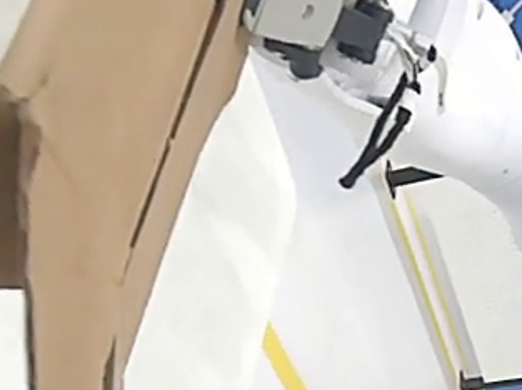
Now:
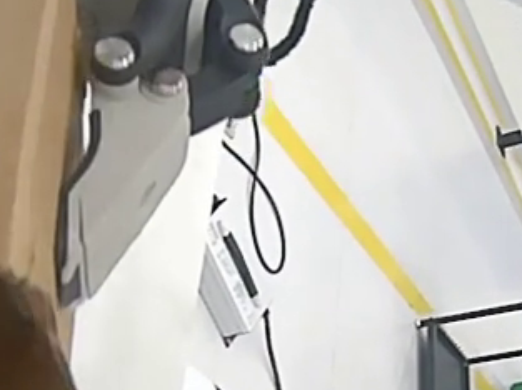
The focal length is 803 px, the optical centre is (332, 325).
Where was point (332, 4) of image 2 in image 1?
[326, 238]
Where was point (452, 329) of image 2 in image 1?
out of view
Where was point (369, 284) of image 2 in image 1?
out of view
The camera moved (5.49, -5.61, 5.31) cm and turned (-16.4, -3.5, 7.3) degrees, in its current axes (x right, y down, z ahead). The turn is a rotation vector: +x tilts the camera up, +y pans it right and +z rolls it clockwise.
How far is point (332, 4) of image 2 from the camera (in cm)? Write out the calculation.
In image 1: (326, 238)
Lens distortion: small
Without the rotation = (326, 238) rotated by (16.4, 3.5, -7.3) degrees = (349, -10)
Parallax in x = 349 - 332 = 17 px
Pixels from centre = 349 - 332 = 17 px
Depth = (focal length * move right - pixels from centre * move ahead) / parallax = (803 * 5.49 - 17 * 5.31) / 17 = (4408.47 - 90.27) / 17 = 4318.2 / 17 = 254.0 cm
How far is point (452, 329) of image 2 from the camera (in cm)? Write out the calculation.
In image 1: out of view, so can't triangulate
Depth ≈ 282.4 cm
